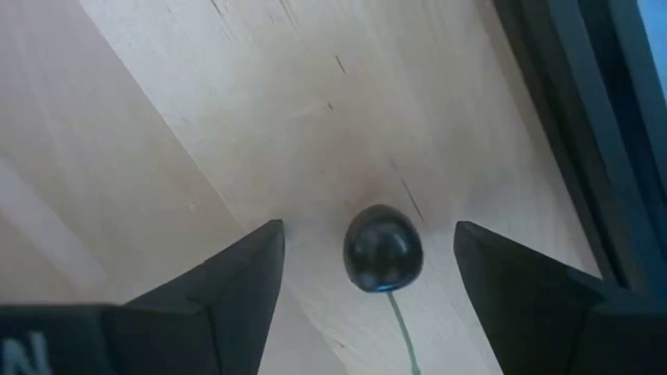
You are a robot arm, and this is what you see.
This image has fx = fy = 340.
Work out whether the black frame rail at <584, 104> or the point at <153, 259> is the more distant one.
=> The point at <153, 259>.
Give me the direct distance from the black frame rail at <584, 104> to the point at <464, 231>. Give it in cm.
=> 4.6cm.
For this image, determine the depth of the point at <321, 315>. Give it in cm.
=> 12.0cm.
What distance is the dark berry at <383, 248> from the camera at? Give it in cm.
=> 9.9cm.
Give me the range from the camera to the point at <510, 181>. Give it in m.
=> 0.109m.
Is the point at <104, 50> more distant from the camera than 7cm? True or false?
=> True.
